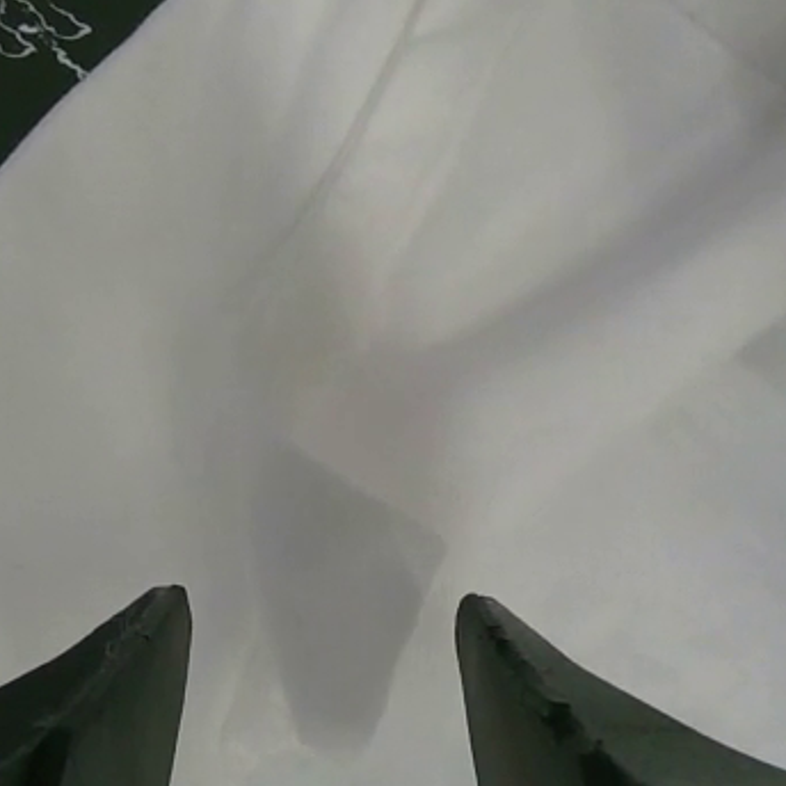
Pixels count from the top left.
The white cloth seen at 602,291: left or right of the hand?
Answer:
Hmm, right.
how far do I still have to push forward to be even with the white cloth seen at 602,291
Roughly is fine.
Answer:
About 7 cm.
